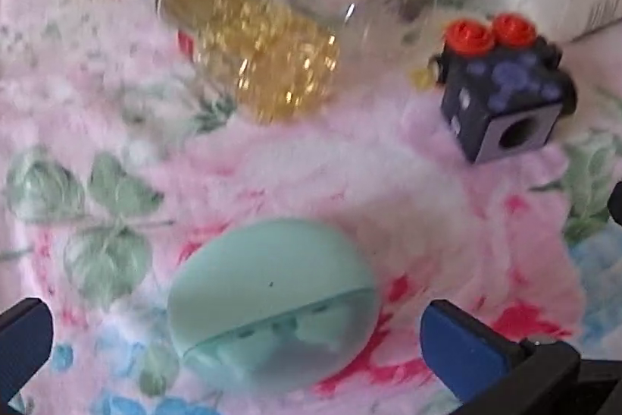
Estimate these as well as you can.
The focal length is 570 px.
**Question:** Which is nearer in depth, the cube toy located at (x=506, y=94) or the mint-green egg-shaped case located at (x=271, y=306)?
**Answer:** The mint-green egg-shaped case.

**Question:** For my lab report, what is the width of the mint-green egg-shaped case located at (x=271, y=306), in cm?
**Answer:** About 5.6 centimetres.

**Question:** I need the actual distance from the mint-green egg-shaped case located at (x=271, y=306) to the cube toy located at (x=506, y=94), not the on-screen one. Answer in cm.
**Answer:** About 10.9 centimetres.

